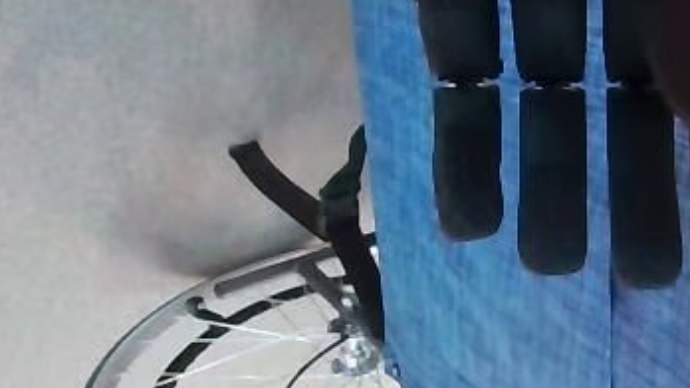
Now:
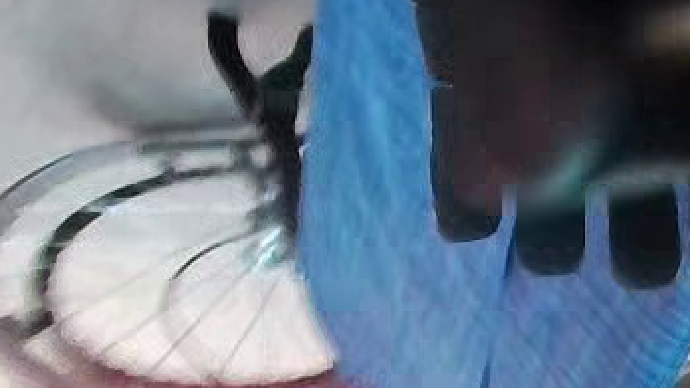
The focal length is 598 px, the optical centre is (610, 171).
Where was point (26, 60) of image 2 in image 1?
[90, 235]
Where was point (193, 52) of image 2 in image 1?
[239, 187]
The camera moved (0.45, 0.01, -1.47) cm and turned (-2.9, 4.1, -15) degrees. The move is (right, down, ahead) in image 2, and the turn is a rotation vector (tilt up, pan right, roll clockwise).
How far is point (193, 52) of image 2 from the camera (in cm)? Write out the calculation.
Same point in image 1: (239, 187)
Lens distortion: small
With the camera's turn undone = (239, 187) rotated by (2.9, -4.1, 15) degrees = (189, 50)
Shift in x = 189 - 193 = -4 px, too small to triangulate
Depth by eye ~ 72.3 cm
